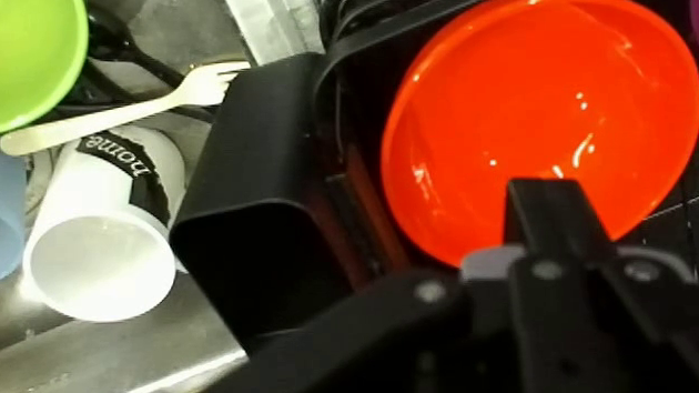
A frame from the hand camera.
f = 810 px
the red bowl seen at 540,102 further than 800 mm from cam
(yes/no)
no
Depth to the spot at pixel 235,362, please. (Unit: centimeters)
around 54.4 cm
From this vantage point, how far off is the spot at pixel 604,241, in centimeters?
around 13.9 cm
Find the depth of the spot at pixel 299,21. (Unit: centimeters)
around 39.9 cm
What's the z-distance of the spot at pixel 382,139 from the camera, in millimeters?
around 354 mm
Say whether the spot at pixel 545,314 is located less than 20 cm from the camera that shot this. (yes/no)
yes
